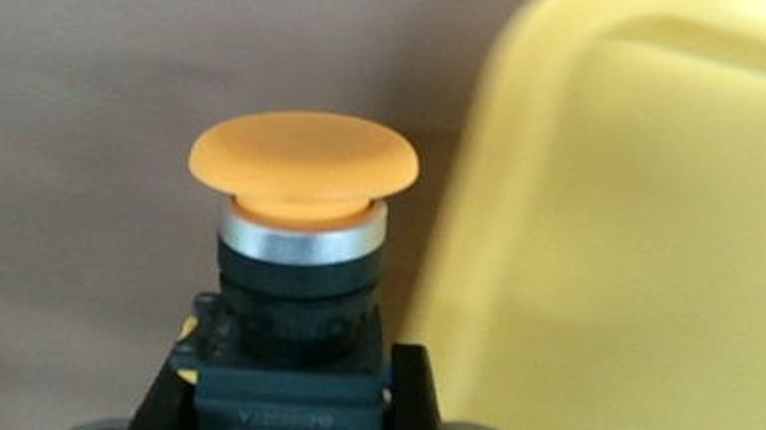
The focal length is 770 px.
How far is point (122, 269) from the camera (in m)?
0.21
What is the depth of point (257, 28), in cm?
19.8
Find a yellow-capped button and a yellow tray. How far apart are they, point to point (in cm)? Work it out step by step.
Yellow-capped button: pixel (299, 168), depth ≈ 12.8 cm
Yellow tray: pixel (705, 271), depth ≈ 21.0 cm
Difference in the image plane ≈ 11.1 cm
Depth difference = 21.0 - 12.8 = 8.2 cm
Total distance = sqrt(difference in the image plane^2 + depth difference^2) = sqrt(11.1^2 + 8.2^2) = 13.8 cm
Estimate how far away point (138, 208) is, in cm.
21.0
